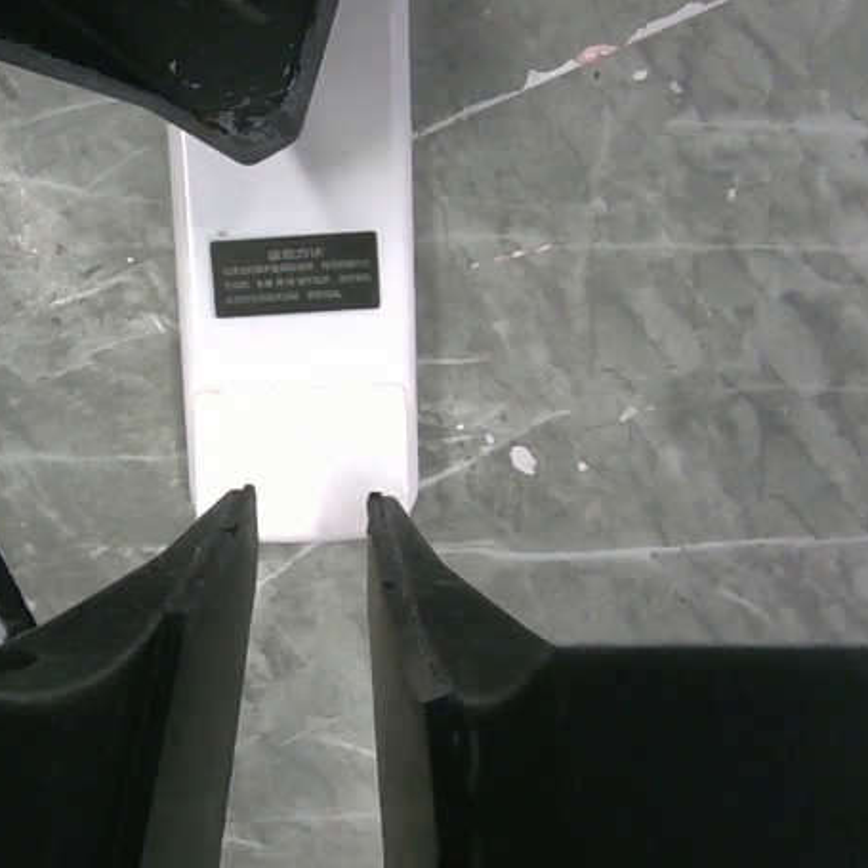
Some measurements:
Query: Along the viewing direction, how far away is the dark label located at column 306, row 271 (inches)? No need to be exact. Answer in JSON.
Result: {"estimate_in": 7}
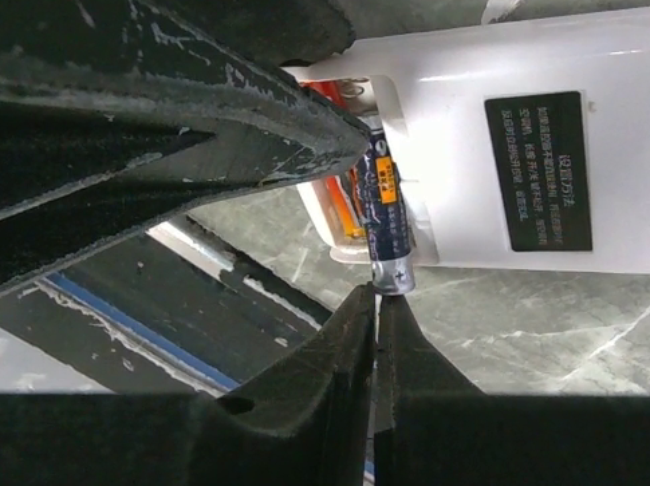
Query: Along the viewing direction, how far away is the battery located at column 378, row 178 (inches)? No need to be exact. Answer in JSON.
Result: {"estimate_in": 5}
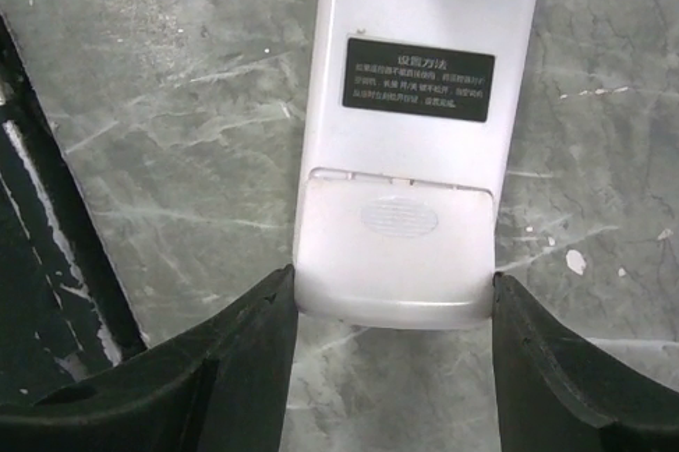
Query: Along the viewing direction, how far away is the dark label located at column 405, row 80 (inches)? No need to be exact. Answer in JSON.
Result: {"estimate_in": 6}
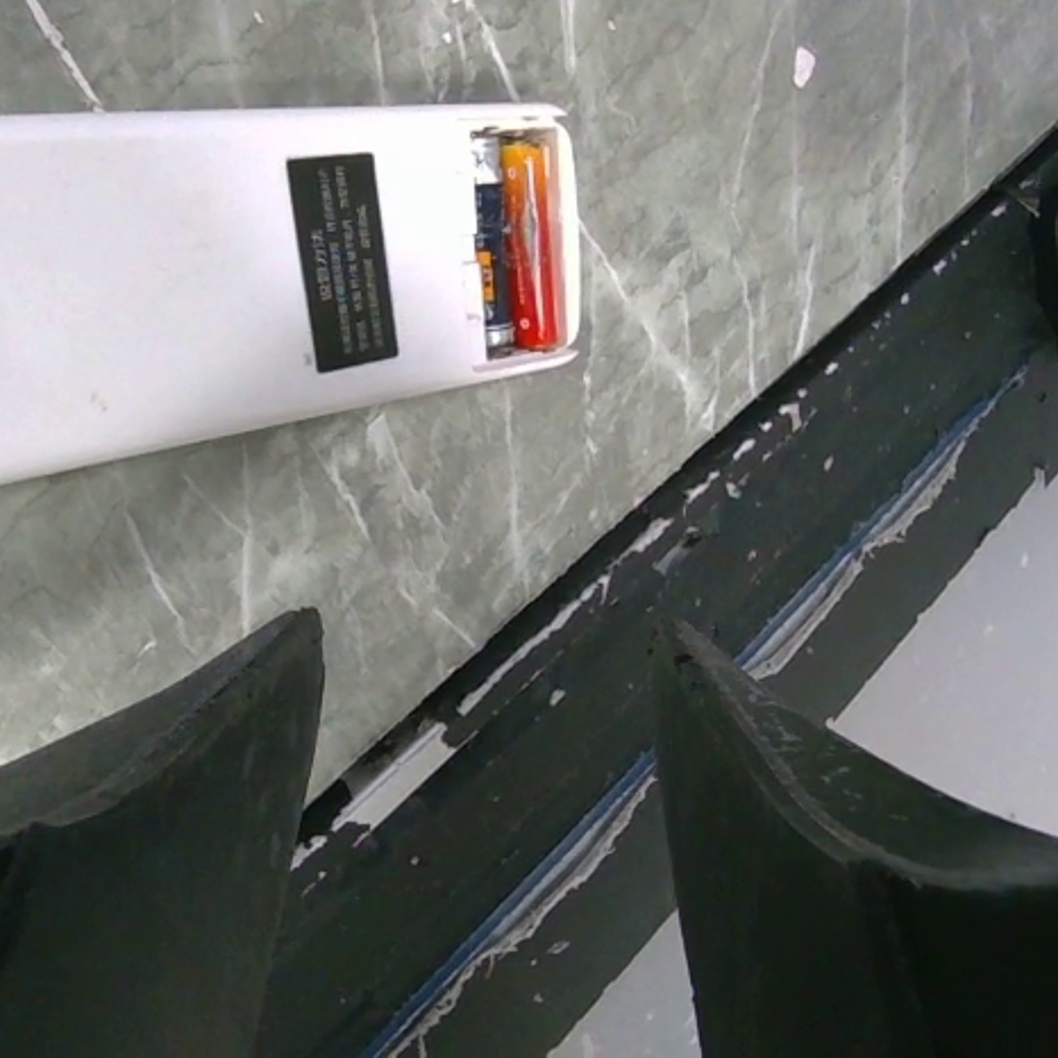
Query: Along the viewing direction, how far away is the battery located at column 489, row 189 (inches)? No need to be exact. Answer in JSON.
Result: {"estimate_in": 8}
